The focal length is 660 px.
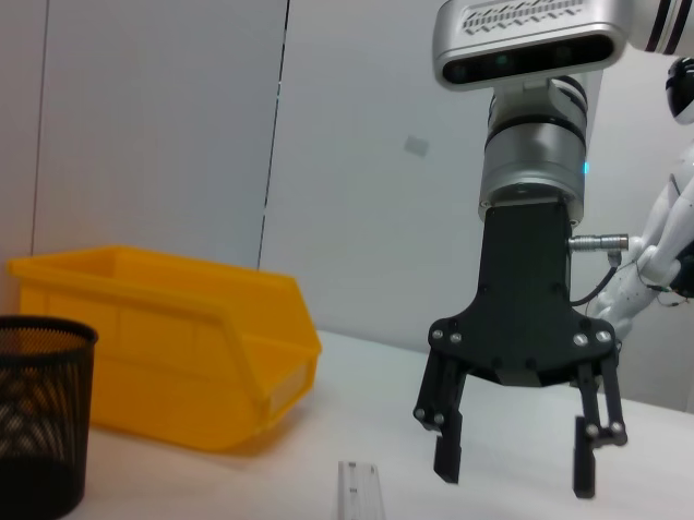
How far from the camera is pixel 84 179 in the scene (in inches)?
23.26

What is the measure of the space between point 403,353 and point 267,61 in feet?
1.362

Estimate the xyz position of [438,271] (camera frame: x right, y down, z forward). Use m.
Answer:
(0.118, 0.016, 0.859)

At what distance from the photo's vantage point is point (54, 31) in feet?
1.742

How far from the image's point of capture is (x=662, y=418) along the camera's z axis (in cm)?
73.3

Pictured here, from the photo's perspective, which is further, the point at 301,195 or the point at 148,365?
the point at 301,195

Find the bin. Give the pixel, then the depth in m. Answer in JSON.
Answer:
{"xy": [163, 359], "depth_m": 0.489}

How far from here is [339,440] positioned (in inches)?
21.85

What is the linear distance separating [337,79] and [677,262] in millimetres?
1341

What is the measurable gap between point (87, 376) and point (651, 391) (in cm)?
236.5

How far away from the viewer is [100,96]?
0.592 m

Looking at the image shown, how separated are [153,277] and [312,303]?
32.5cm

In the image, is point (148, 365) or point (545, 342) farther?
point (148, 365)

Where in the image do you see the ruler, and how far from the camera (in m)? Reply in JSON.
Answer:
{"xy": [365, 496], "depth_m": 0.462}

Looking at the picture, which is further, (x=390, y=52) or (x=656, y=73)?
(x=656, y=73)

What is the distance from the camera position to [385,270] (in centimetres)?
87.8

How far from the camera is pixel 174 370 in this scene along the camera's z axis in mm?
488

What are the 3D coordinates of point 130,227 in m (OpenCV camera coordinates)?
(-0.216, -0.033, 0.664)

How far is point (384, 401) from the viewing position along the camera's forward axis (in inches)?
26.12
